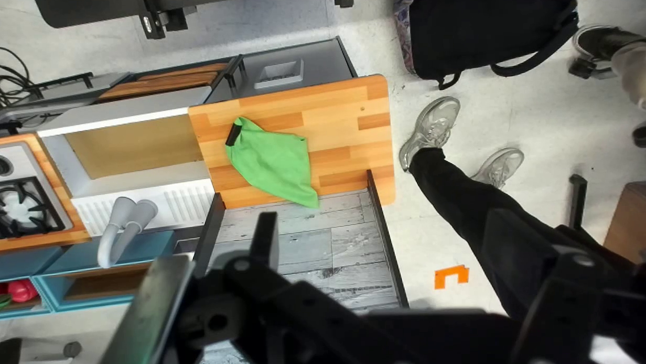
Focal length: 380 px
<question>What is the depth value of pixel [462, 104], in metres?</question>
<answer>Looks like 1.316 m.</answer>
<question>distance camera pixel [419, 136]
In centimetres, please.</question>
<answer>Close to 133.1 cm.</answer>
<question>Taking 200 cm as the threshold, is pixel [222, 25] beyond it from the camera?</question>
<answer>No</answer>
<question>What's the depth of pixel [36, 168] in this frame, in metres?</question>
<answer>Looks like 0.835 m.</answer>
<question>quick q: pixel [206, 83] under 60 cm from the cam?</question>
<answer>No</answer>
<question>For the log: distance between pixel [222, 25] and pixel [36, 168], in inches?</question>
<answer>Just about 26.0 in.</answer>
